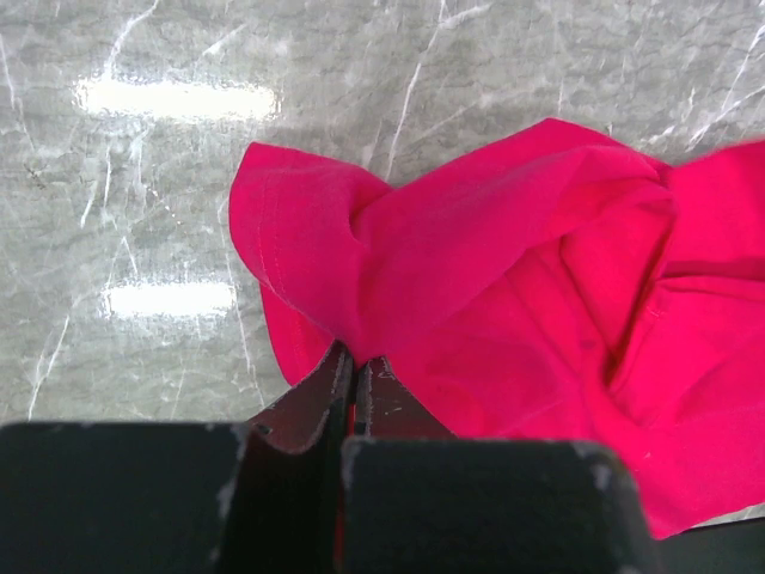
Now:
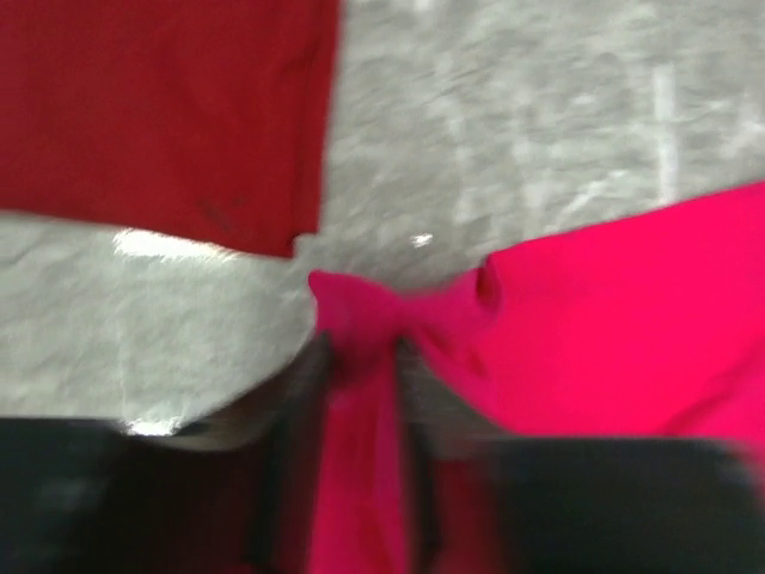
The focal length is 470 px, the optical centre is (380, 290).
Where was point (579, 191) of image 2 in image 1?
out of view
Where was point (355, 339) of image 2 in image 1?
moved
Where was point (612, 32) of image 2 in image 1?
out of view
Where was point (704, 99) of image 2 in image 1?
out of view
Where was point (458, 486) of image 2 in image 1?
on the gripper
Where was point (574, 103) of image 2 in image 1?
out of view
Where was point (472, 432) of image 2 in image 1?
on the gripper
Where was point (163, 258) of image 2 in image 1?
out of view
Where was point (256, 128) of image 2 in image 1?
out of view
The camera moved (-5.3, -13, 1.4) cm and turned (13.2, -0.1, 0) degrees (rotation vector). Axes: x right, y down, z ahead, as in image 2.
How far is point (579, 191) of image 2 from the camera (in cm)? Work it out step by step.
Same point in image 1: out of view, so can't triangulate
Depth ≈ 25.3 cm
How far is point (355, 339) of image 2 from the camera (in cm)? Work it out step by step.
Same point in image 1: it moved, so can't triangulate
Depth ≈ 19.5 cm
